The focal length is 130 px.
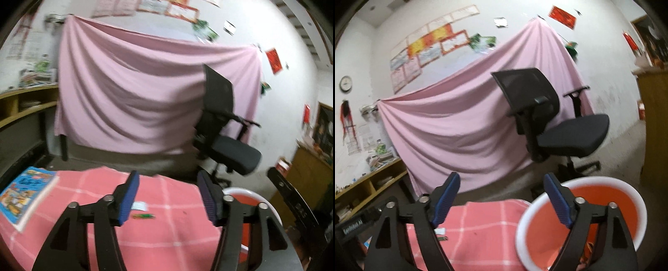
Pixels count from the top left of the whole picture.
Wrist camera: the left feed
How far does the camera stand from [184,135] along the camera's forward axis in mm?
1043

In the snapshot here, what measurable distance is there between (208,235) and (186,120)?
0.888 metres

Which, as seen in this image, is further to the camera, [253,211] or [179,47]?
[179,47]

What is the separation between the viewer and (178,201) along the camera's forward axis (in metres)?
0.291

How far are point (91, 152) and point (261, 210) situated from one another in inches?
47.87

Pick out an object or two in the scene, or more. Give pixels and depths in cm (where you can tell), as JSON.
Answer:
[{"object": "green wrapper", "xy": [144, 216], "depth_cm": 23.0}, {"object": "wooden cabinet", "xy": [308, 166]}, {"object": "pink checked cloth", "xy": [173, 240], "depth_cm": 18.8}, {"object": "hanging pink sheet", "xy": [135, 94], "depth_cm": 83.7}, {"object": "blue comic book", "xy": [25, 198]}, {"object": "small white paper slip", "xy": [140, 206], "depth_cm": 25.1}]

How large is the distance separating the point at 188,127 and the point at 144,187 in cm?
79.1

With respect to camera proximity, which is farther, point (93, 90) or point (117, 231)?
point (93, 90)

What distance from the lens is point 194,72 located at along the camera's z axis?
88.8cm

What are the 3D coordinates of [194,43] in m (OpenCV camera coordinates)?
(0.217, -0.768, 0.773)

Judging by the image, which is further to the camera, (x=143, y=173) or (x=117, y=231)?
(x=143, y=173)

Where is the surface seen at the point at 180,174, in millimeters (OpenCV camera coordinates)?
(126, 323, 1209)

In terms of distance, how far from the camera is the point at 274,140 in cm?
140.7

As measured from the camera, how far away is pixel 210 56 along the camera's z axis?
85.2 centimetres

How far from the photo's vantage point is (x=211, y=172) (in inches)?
36.54

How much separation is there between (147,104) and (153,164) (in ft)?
1.852

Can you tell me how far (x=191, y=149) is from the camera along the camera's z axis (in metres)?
1.112

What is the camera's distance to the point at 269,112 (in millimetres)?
1195
